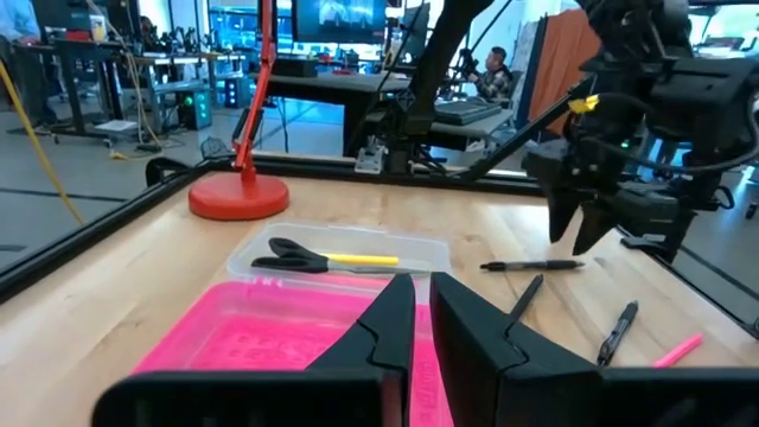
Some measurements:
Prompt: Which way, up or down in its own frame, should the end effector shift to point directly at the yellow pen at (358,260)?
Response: down

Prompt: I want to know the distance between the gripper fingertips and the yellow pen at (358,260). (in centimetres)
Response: 34.8

